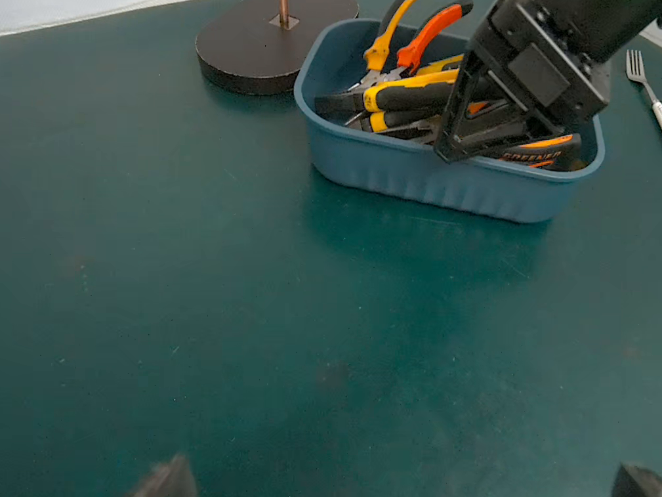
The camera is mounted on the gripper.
The z-distance from the camera to pixel (308,257) is 32.7cm.
Along the camera's viewing axis, pixel (411,175) is 33.3cm out.
Going straight from pixel (435,152) to pixel (411,175) covers 3.3cm.
